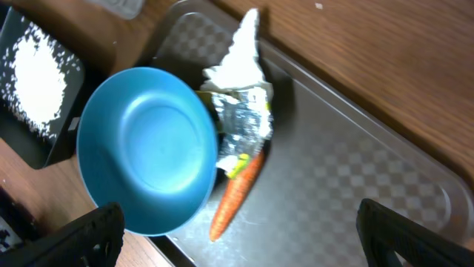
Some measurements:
can u tell if the wide blue bowl at (147, 138) is left or right of gripper
a) left
b) right
a
Is the robot's tool lined up with the carrot at (239, 185), allowing 0.04 m of error?
a) No
b) Yes
a
Give me the side offset to the black tray at (341, 160), measured from the fingertips.
a) 0.12 m to the right
b) 0.12 m to the left
a
